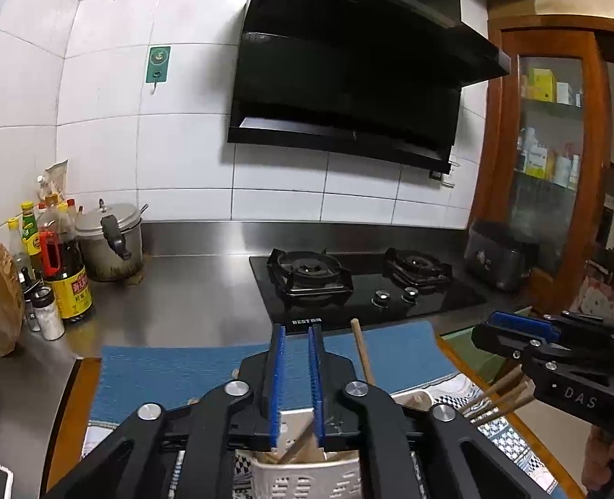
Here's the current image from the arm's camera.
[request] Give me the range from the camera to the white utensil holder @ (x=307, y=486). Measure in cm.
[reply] Along the camera's viewing axis, the white utensil holder @ (x=307, y=486) is 19.9 centimetres out.
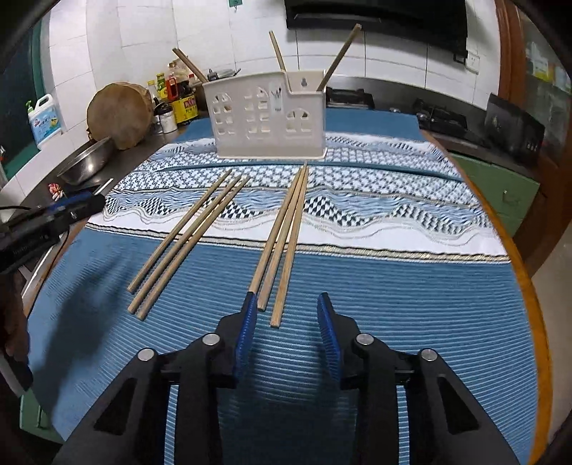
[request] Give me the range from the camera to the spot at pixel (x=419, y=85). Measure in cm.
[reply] Along the camera's viewing axis, the spot at pixel (x=419, y=85) is 74.5 centimetres out.
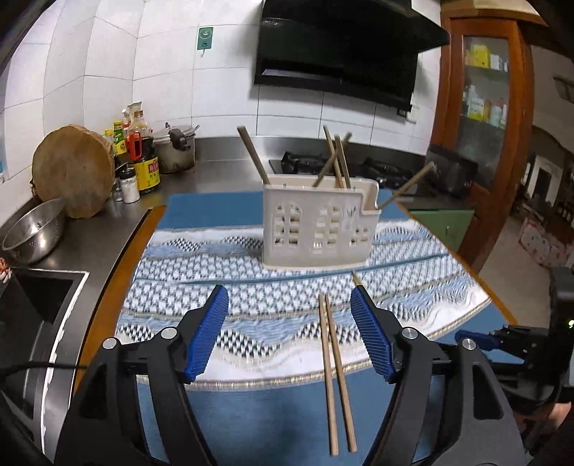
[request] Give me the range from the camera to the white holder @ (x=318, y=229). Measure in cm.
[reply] Along the camera's viewing axis, the white holder @ (x=318, y=229) is 33.6 centimetres out.
